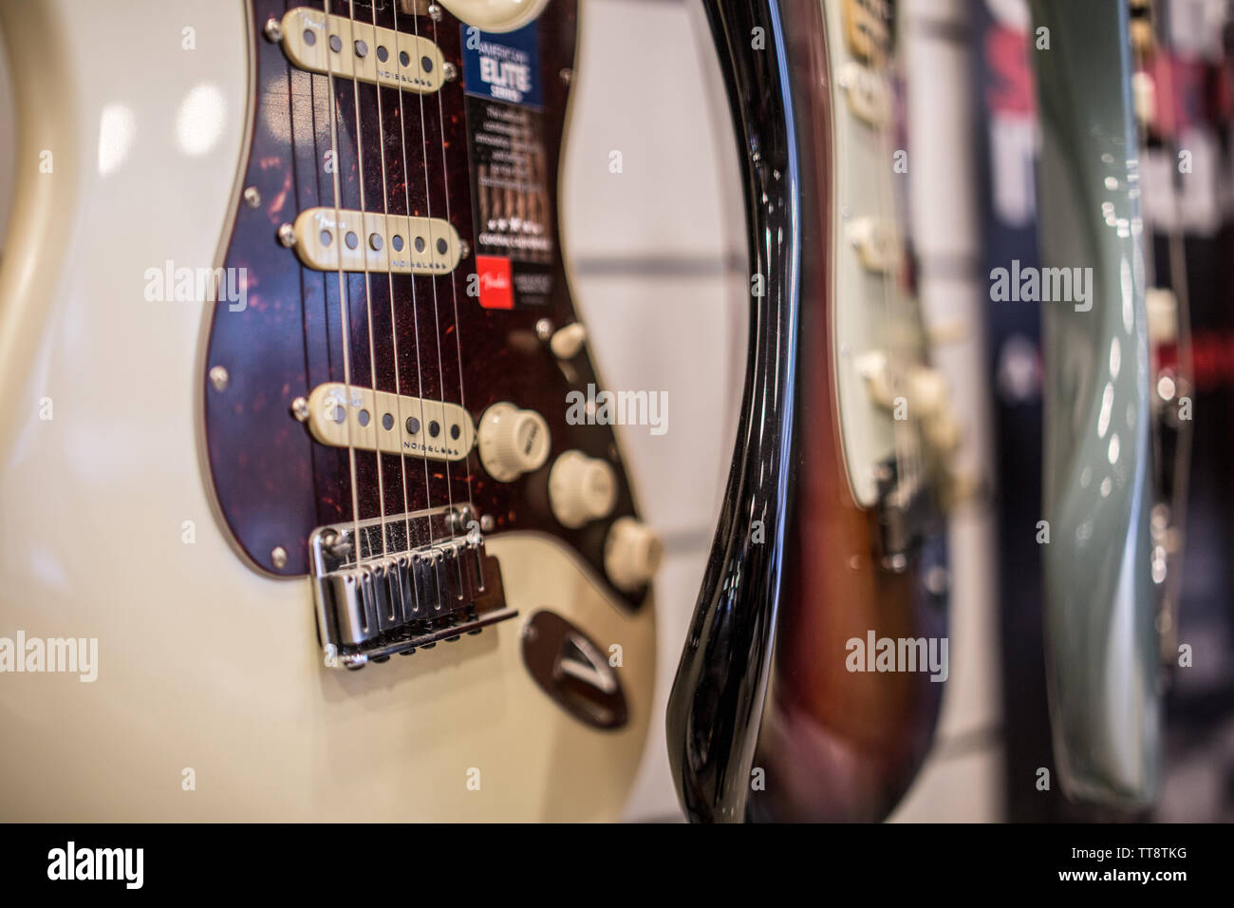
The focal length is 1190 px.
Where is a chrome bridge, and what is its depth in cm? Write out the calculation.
Location: (402, 584)
Opposite edges: (316, 602), (498, 565)
Size in the image = sqrt((498 - 316)^2 + (602 - 565)^2) = 186 px
True size ≈ 6.5 cm
Depth = focal length * true size / size in the image = 1190 * 6.5 / 186 = 41.6 cm
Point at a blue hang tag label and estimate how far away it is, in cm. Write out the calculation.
Location: (502, 66)
Opposite edges: (463, 37), (542, 97)
Size in the image = sqrt((542 - 463)^2 + (97 - 37)^2) = 99 px
True size ≈ 3.9 cm
Depth = focal length * true size / size in the image = 1190 * 3.9 / 99 = 46.9 cm
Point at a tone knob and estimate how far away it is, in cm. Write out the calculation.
Location: (513, 441)
Opposite edges: (509, 403), (514, 480)
Size in the image = sqrt((514 - 509)^2 + (480 - 403)^2) = 77 px
True size ≈ 3.0 cm
Depth = focal length * true size / size in the image = 1190 * 3.0 / 77 = 46.4 cm
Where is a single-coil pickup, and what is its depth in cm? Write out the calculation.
Location: (375, 242)
Opposite edges: (295, 235), (461, 250)
Size in the image = sqrt((461 - 295)^2 + (250 - 235)^2) = 167 px
True size ≈ 5.9 cm
Depth = focal length * true size / size in the image = 1190 * 5.9 / 167 = 42.0 cm
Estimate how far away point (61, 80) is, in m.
0.371
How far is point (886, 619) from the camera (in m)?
0.474
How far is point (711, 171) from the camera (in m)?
0.583
